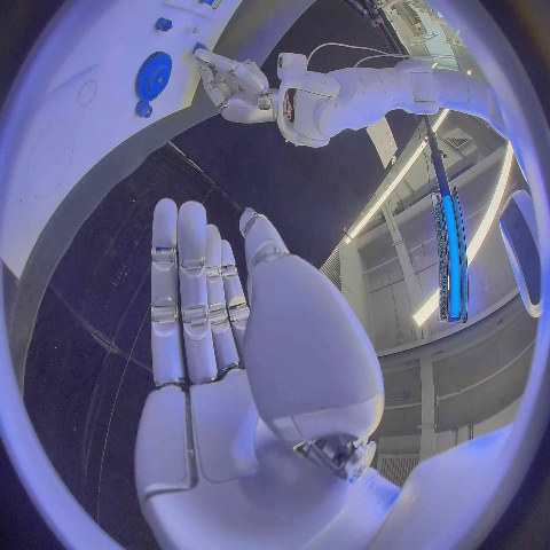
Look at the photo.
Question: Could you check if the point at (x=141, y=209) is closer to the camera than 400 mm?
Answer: nope

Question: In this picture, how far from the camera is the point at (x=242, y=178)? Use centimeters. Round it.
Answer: 85 cm

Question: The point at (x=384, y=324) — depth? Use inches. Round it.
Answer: 84 in

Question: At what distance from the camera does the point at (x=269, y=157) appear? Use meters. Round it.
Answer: 0.82 m

